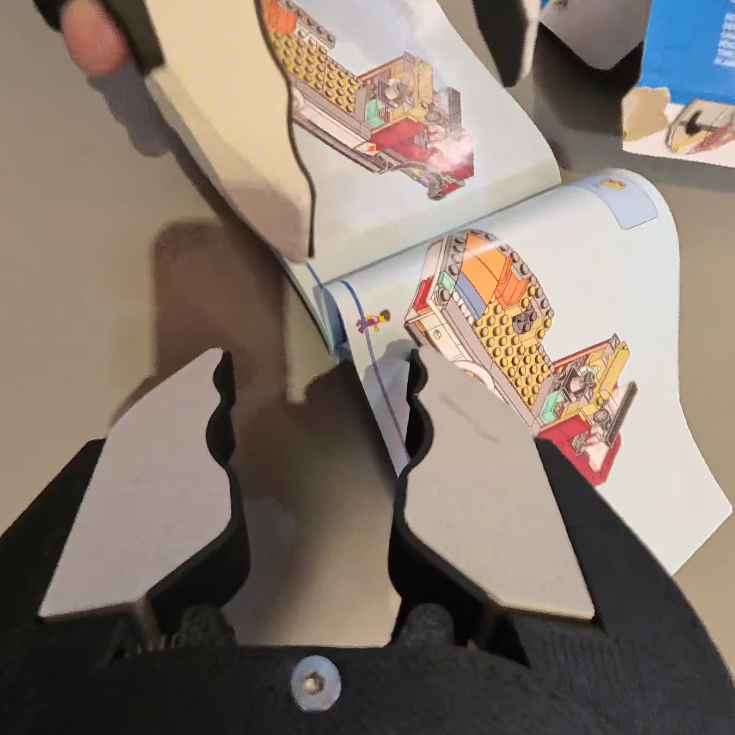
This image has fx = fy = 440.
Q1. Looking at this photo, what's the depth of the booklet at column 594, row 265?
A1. 16.8 cm

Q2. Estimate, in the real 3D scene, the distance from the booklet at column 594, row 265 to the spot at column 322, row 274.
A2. 9.8 cm

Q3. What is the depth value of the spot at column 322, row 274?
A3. 15.9 cm

